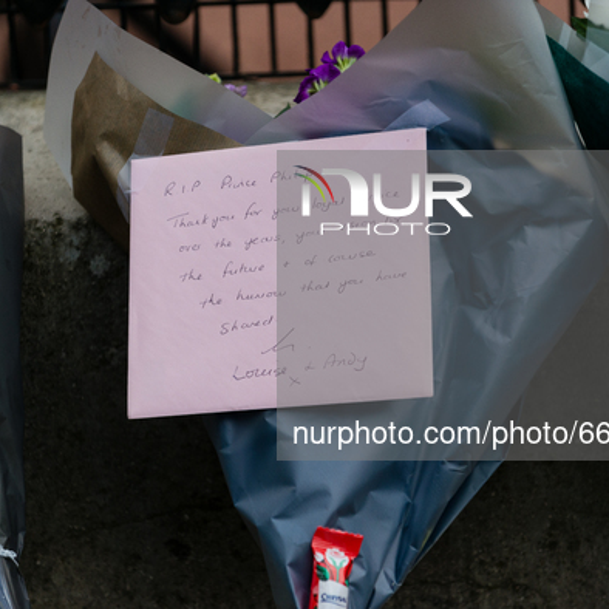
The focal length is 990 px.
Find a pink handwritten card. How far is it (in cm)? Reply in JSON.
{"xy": [277, 278], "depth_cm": 52.0}
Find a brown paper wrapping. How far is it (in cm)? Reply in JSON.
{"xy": [118, 139], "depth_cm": 53.1}
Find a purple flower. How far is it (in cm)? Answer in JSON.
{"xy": [328, 68], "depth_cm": 55.4}
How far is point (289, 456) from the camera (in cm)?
51.1
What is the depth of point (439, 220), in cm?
52.4
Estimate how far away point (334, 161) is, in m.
0.520
